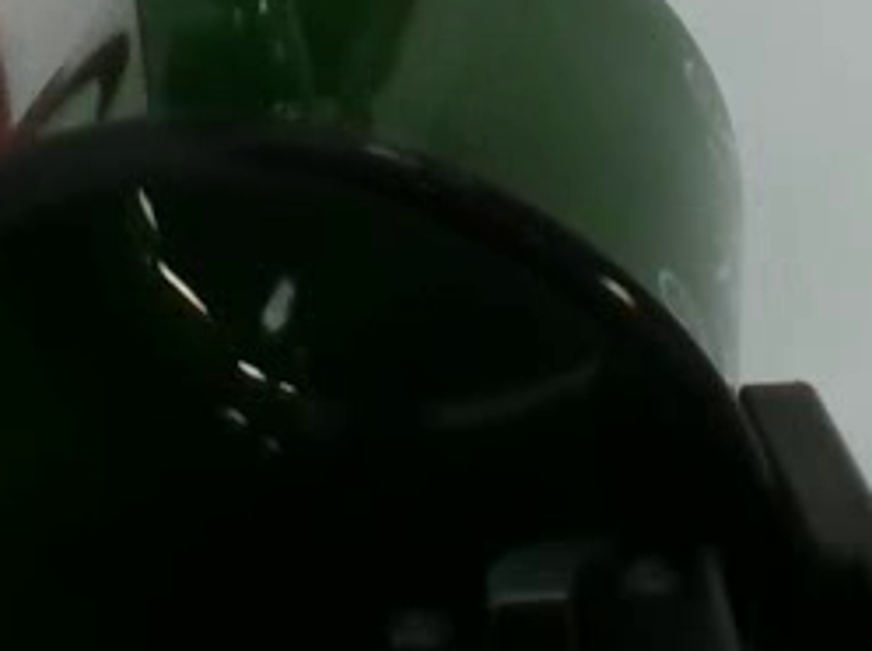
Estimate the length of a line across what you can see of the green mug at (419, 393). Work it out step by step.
Physical size ~ 6.0 cm
Endpoints: (2, 159), (683, 541)
Size in the image = sqrt((683 - 2)**2 + (541 - 159)**2) = 781 px
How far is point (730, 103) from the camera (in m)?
0.31
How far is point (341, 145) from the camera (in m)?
0.15
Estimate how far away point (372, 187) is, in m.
0.15
